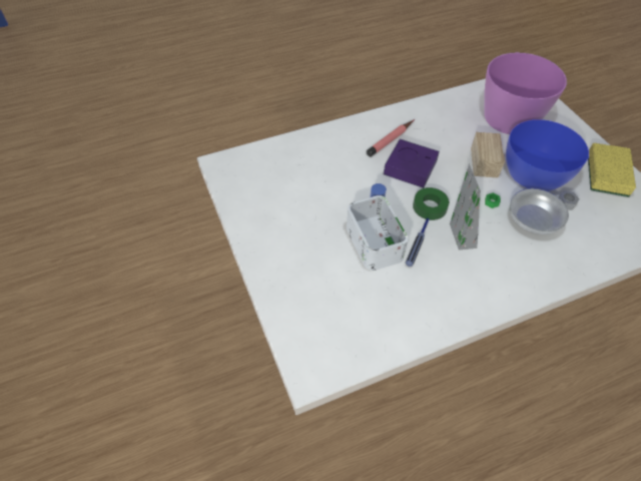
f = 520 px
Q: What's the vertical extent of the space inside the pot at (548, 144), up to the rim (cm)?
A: 6
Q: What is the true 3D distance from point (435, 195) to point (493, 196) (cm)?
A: 11
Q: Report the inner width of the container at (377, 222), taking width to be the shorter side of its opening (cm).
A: 6
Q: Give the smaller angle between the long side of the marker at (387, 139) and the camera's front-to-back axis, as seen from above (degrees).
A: 44
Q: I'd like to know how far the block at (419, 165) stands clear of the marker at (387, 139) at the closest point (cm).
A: 2
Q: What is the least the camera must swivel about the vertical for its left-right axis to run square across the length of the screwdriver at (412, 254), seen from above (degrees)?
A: 24
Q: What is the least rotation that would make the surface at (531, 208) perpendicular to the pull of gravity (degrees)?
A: 2
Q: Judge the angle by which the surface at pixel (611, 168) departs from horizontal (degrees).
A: 0
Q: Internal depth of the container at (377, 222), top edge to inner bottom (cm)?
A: 5
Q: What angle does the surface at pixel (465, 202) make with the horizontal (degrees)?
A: 90
